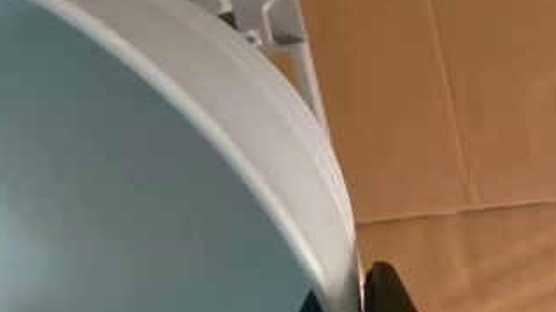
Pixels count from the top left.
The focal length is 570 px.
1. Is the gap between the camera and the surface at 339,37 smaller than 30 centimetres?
no
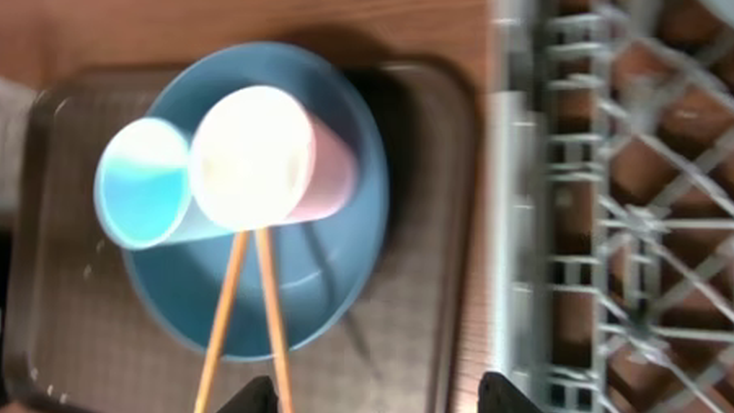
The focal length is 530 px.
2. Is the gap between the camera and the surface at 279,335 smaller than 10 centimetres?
no
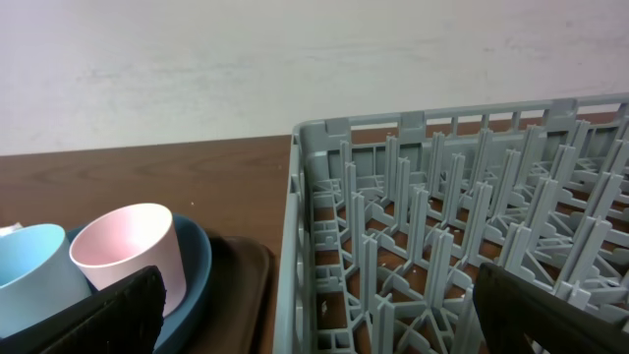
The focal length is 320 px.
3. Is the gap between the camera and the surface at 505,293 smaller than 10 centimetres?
yes
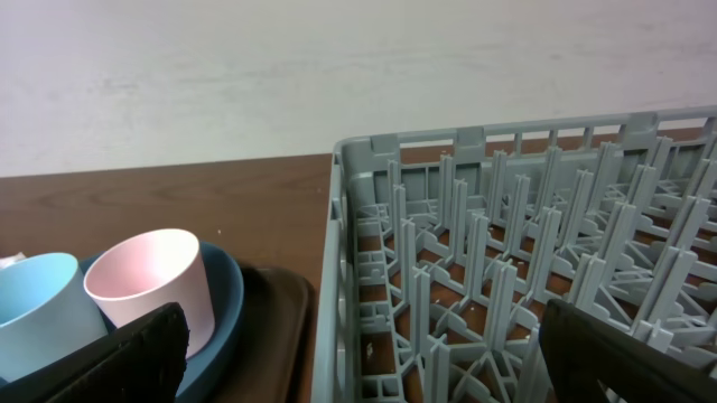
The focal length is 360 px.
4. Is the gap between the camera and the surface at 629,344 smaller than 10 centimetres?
yes
